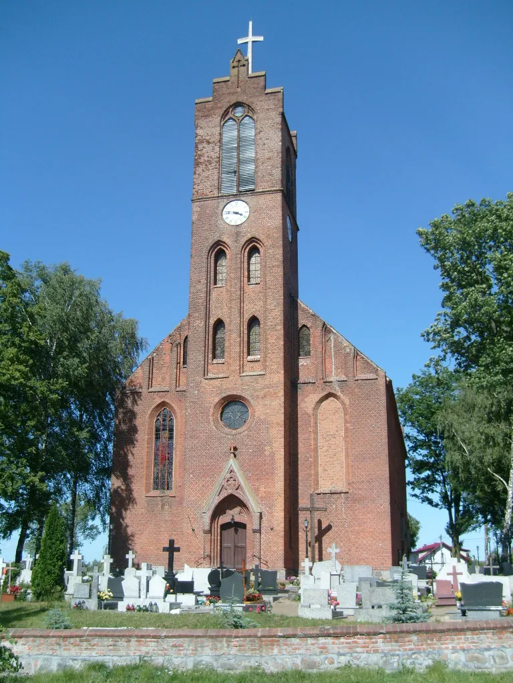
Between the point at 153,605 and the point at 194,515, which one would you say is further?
the point at 194,515

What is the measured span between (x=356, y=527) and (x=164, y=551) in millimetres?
7835

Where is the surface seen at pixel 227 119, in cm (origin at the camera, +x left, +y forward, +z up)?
(133, 3309, 1023)

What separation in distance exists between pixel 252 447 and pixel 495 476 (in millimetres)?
11614

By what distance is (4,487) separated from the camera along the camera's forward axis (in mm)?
24641

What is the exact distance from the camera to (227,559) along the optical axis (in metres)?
27.5

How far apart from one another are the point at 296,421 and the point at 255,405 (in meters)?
1.88

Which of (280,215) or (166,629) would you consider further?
(280,215)

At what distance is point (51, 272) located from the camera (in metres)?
33.6

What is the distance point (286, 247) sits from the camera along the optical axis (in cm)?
3155

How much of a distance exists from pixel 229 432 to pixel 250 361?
10.1 feet

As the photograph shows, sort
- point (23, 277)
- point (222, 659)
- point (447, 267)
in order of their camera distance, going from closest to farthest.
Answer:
point (222, 659) < point (447, 267) < point (23, 277)

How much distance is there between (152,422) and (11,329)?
282 inches

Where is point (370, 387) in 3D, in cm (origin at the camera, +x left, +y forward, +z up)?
(-454, 2875, -182)

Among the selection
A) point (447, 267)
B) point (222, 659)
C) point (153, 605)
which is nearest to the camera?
point (222, 659)

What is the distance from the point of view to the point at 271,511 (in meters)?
27.2

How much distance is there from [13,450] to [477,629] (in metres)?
19.9

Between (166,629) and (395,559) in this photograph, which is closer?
(166,629)

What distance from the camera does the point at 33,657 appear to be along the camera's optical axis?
480 inches

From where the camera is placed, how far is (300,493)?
28.6 metres

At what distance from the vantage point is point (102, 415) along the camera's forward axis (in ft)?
112

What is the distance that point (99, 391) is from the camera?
1319 inches

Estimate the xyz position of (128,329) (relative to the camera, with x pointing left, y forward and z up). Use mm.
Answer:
(6344, 35750, 613)
